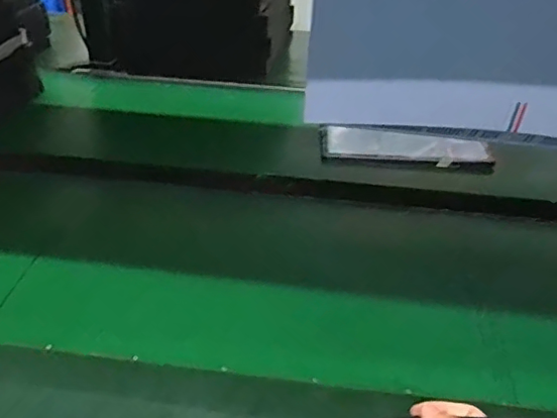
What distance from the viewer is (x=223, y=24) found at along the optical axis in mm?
1064

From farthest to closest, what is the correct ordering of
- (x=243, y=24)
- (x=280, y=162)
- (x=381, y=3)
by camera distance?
1. (x=243, y=24)
2. (x=280, y=162)
3. (x=381, y=3)

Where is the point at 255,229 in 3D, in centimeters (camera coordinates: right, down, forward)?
(-3.1, 2.8, 78.3)

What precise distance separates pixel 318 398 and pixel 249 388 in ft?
0.199

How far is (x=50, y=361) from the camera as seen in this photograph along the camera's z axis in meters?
0.517

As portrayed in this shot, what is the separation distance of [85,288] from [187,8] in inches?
25.20

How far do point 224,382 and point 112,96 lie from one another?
643 millimetres

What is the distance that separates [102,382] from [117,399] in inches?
0.95

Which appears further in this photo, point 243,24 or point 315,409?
point 243,24

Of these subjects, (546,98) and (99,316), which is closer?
(99,316)

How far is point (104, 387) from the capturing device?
0.499 metres

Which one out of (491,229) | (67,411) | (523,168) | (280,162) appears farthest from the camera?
(523,168)

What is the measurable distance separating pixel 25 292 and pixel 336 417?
0.346 m

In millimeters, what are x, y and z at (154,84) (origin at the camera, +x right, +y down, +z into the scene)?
(-224, -226, 1042)

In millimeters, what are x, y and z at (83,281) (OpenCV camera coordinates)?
(-209, 77, 615)

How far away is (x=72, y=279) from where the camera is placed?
61.6cm

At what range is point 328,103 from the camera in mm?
703

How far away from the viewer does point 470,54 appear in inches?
25.09

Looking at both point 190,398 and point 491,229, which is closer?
point 190,398

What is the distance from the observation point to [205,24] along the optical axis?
1.067 m

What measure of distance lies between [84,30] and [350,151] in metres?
0.560

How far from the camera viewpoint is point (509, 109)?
0.668m

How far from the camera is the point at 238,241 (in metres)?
0.782
